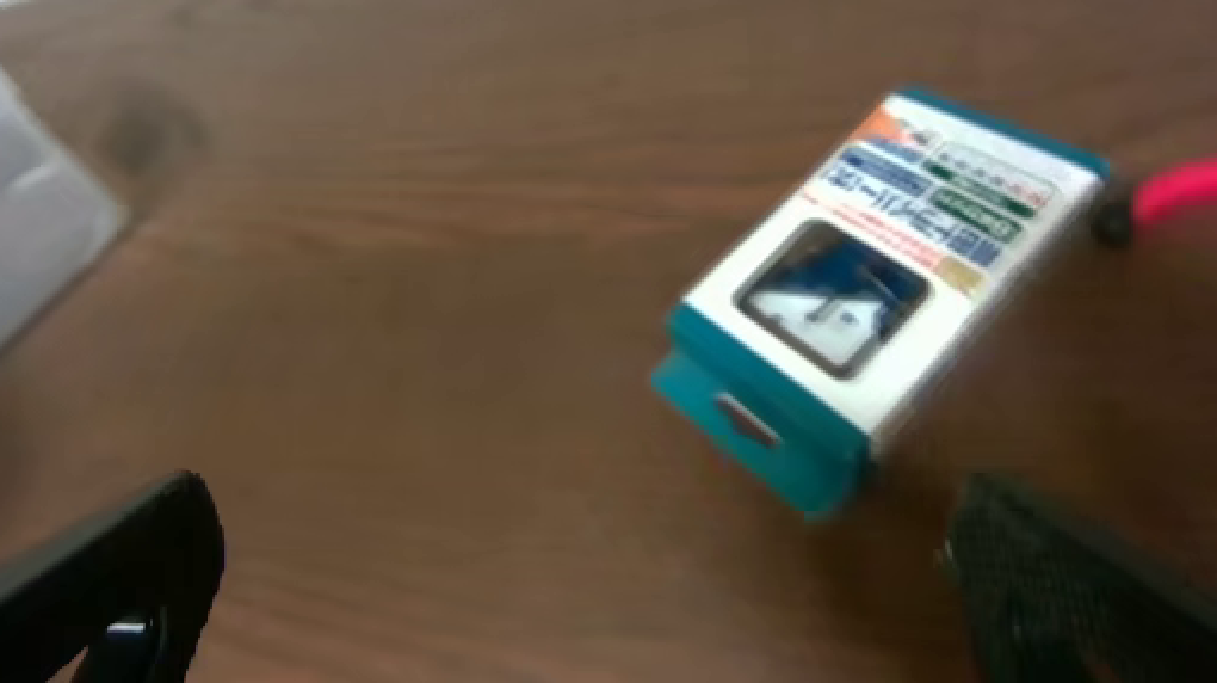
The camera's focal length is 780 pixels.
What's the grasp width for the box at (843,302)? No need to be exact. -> around 3 inches
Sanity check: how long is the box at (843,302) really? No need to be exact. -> around 6 inches
